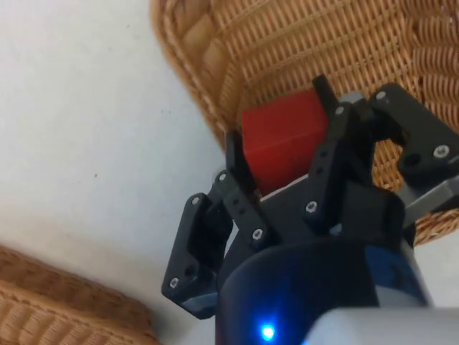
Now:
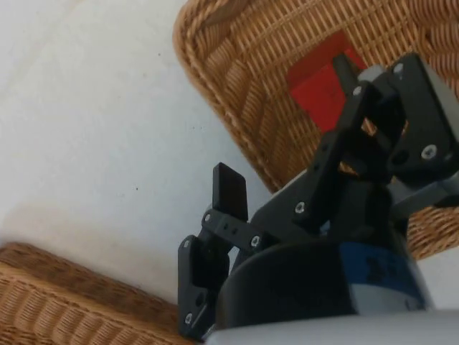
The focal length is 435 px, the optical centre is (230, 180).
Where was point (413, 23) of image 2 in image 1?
[401, 11]
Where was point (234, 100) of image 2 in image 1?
[212, 84]
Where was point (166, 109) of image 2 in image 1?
[133, 90]
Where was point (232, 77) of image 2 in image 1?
[210, 58]
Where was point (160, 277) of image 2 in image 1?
[119, 270]
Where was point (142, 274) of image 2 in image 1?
[100, 266]
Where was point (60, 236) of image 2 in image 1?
[8, 225]
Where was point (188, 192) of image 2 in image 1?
[154, 180]
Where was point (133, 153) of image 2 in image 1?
[94, 136]
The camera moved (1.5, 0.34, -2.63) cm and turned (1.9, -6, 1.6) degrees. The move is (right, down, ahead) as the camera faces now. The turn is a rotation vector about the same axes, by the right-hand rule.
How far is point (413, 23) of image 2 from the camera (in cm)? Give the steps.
Match in image 1: (401, 11)
Lens distortion: small
Corrected for the turn = (401, 11) rotated by (-1.9, 6, -1.6) degrees = (449, 14)
Shift in x = 449 - 413 = 36 px
Pixels from centre = 449 - 230 = 219 px
Depth = (focal length × move right - pixels from centre × move ahead) / shift = (435 × 1.5 - 219 × (-2.63)) / 36 = (652.5 - (-575.97)) / 36 = 1228.47 / 36 = 34.1 cm
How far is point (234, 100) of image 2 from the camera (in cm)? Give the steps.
Match in image 1: (212, 84)
Lens distortion: small
Corrected for the turn = (212, 84) rotated by (-1.9, 6, -1.6) degrees = (255, 99)
Shift in x = 255 - 234 = 21 px
Pixels from centre = 255 - 230 = 25 px
Depth = (focal length × move right - pixels from centre × move ahead) / shift = (435 × 1.5 - 25 × (-2.63)) / 21 = (652.5 - (-65.75)) / 21 = 718.25 / 21 = 34.2 cm
